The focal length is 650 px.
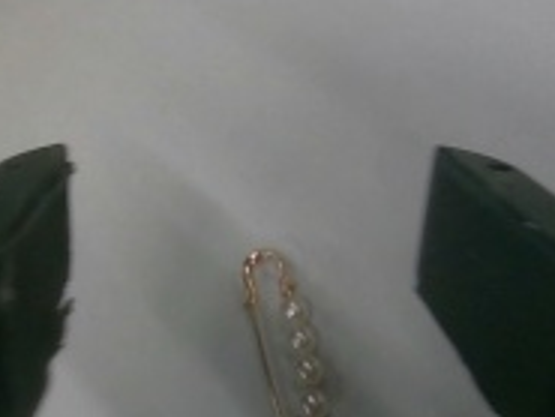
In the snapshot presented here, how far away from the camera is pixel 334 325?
0.133m

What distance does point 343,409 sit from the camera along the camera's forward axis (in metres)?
0.128

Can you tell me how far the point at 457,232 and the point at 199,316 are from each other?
62 millimetres

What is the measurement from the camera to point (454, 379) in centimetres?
12.8

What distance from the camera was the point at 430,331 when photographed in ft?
0.430

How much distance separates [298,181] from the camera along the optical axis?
145 millimetres

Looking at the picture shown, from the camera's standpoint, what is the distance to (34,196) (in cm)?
8.0

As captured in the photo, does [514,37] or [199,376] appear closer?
[199,376]

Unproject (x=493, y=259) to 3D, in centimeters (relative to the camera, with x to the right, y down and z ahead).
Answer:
(2.6, 0.6, 8.5)

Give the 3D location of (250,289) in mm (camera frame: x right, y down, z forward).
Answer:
(-6, 17, 137)

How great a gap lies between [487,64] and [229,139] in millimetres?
59

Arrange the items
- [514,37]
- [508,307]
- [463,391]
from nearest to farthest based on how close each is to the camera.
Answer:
[508,307] → [463,391] → [514,37]

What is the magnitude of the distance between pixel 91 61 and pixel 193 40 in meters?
0.027

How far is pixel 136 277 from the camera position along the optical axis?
0.461 ft

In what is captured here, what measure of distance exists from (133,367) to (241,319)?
24 mm

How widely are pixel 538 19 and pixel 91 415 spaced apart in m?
0.130

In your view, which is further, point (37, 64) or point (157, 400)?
point (37, 64)

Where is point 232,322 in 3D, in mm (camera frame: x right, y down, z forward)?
(-10, 23, 135)

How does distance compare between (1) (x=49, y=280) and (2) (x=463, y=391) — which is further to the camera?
(2) (x=463, y=391)

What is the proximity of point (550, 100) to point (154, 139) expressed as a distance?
0.087 m

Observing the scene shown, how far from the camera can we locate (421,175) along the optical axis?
5.62 inches

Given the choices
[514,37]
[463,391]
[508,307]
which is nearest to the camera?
[508,307]

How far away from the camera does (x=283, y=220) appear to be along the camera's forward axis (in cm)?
14.2
